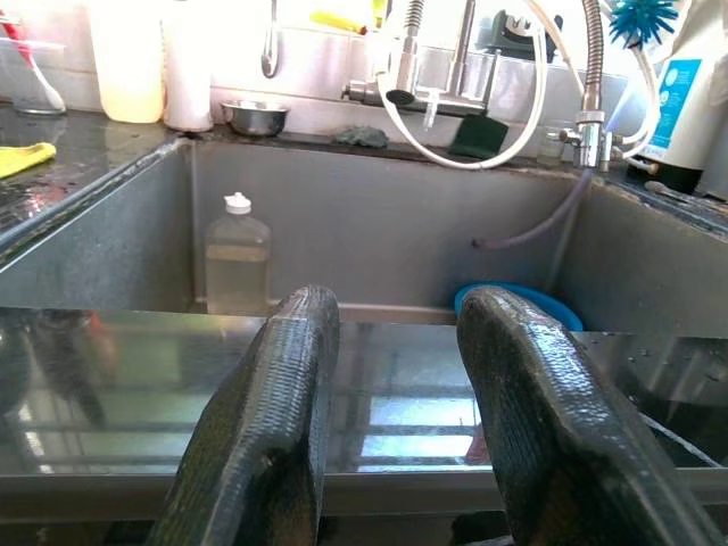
**Question:** which one closer to camera, the spot at (93, 50) or the spot at (564, 394)?
[1] the spot at (564, 394)
[2] the spot at (93, 50)
**Answer:** [1]

**Question:** Need depth of the spot at (518, 29) from the camera.
[1] 28.6 cm
[2] 60.6 cm
**Answer:** [2]

**Question:** How far back from the lens is the spot at (625, 142)?
[1] 13.3 cm
[2] 45.6 cm
[3] 24.6 cm
[4] 84.4 cm
**Answer:** [2]

**Question:** What depth does the camera see the spot at (700, 140) at?
[1] 106.9 cm
[2] 53.5 cm
[3] 13.4 cm
[4] 26.8 cm
**Answer:** [2]

**Question:** How far into the scene is the spot at (527, 104), counting from the camera?
[1] 62.2 cm
[2] 91.4 cm
**Answer:** [1]

**Question:** Estimate how far from the lens the spot at (236, 97) is.
[1] 90.3 cm
[2] 139.8 cm
[3] 58.4 cm
**Answer:** [3]

